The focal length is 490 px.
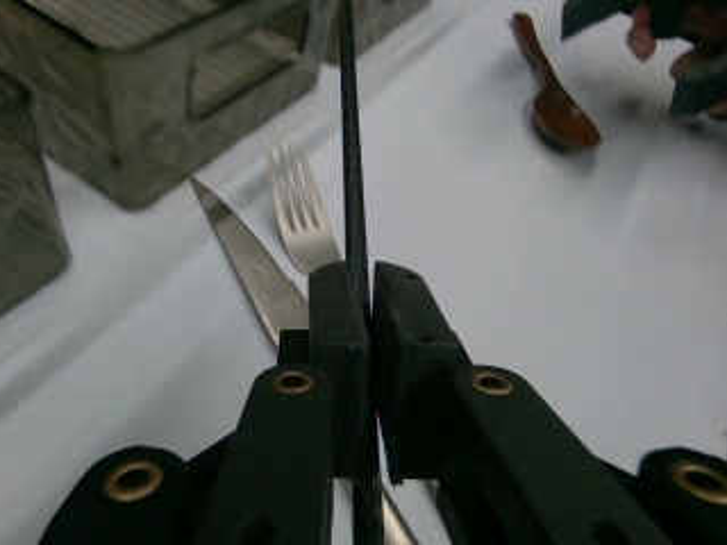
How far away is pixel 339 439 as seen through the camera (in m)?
0.079

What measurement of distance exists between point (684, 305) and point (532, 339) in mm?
100

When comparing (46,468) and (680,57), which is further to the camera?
(680,57)

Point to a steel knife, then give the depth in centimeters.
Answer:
(253, 269), 20.8 centimeters

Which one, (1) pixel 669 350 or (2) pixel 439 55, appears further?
(2) pixel 439 55

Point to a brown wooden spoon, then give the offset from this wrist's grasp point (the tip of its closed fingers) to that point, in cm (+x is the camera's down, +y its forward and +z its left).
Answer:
(553, 105), offset (-11.4, 21.1, -12.1)

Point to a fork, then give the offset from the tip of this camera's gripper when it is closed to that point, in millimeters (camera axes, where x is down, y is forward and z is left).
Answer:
[298, 207], offset (-38, 120, 30)

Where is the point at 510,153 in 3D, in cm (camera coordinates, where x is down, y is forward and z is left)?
(-7.3, 31.1, -8.9)

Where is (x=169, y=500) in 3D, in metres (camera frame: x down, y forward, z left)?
(0.025, 0.051, 0.021)

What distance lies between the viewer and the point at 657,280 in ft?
0.910

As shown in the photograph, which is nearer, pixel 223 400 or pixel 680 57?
pixel 223 400

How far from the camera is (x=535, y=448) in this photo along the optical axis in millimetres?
60

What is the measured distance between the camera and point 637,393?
229mm

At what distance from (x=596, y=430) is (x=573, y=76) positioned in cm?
28.5

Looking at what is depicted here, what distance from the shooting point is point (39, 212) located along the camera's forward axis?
156 mm

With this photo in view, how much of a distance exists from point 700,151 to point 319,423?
0.407 m

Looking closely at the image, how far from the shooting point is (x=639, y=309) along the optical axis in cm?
26.1

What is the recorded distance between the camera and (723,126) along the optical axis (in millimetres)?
400

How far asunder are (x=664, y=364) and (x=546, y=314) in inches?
2.34

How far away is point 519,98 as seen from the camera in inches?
13.81

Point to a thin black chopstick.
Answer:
(353, 146)
